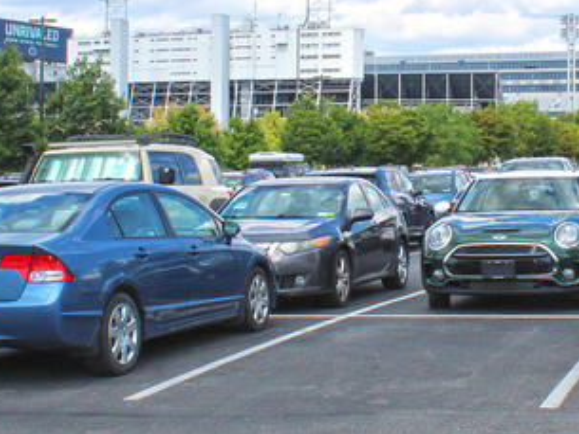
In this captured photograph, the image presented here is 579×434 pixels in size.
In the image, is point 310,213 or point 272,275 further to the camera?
point 310,213

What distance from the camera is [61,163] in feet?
56.4

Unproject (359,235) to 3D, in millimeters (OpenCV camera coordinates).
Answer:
(840, 226, 14165)

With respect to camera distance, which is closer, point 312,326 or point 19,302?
point 19,302

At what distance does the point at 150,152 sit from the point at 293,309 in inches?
189

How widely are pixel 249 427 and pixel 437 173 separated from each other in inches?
904

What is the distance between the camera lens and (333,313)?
12978 millimetres

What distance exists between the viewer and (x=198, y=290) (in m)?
10.4

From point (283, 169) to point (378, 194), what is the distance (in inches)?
856

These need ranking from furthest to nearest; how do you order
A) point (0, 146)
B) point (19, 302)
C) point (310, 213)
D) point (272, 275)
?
point (0, 146), point (310, 213), point (272, 275), point (19, 302)

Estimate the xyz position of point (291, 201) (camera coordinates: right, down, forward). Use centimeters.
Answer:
(3, -19, 1437)

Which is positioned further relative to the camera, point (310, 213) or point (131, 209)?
point (310, 213)

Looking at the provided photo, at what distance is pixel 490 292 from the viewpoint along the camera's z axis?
1218 centimetres

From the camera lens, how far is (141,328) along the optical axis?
953cm

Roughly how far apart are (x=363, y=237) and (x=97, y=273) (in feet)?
19.1

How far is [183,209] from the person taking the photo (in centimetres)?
1081

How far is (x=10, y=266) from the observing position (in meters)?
8.65

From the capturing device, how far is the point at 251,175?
3239 centimetres

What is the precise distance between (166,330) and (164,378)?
86 cm

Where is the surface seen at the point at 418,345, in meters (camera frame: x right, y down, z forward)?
(1.12, 1.12, 10.29)

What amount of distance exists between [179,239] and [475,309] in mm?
3953

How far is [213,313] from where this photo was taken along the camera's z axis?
10687 mm

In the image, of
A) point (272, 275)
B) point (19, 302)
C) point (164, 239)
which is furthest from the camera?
point (272, 275)
